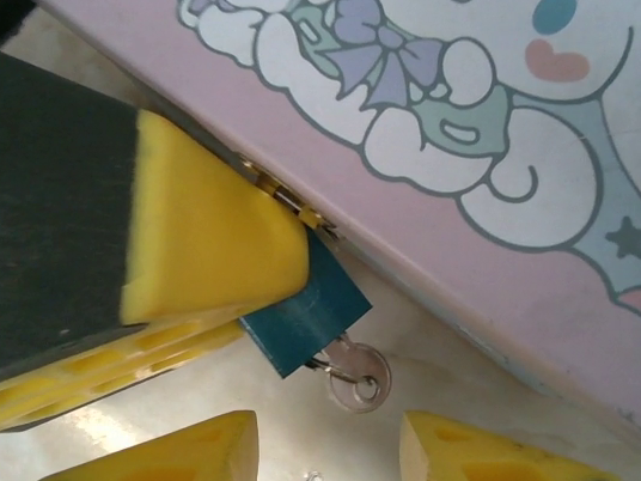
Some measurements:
is the teal padlock at column 304, row 318 behind the key at column 361, row 377 depth-wise
(Y/N)
N.
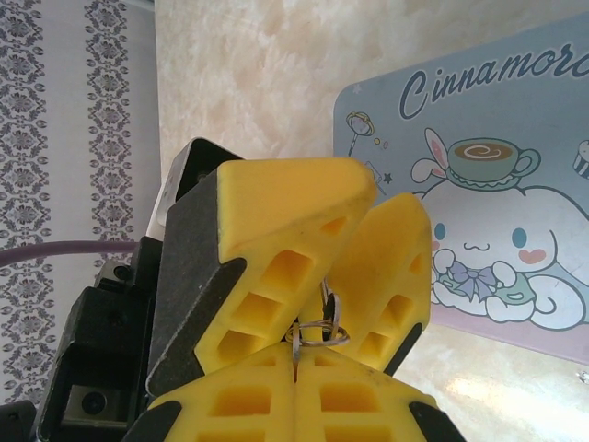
is the point at column 370, row 285 behind the key at column 294, row 352 depth-wise
(Y/N)
Y.
